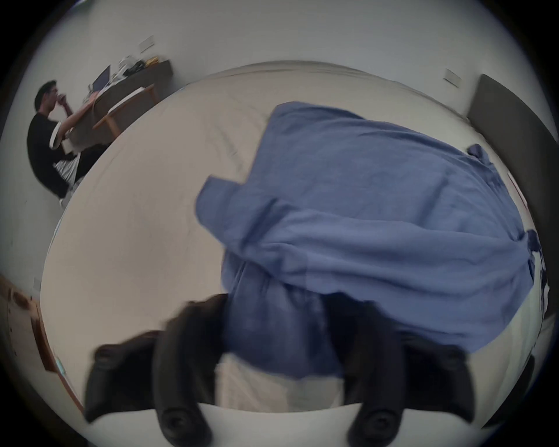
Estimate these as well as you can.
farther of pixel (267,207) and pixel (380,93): Pixel (380,93)
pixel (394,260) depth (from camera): 132 mm
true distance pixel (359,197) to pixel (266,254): 101 mm
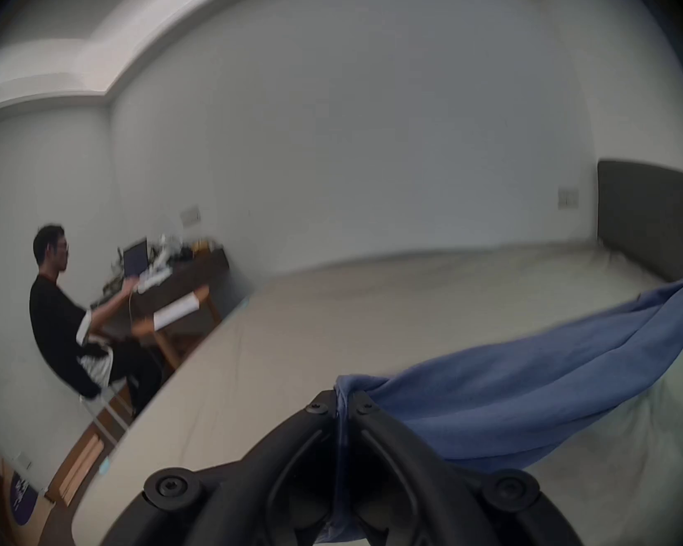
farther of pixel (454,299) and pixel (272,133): Pixel (272,133)
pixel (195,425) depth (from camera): 403 mm
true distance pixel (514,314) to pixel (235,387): 782 mm
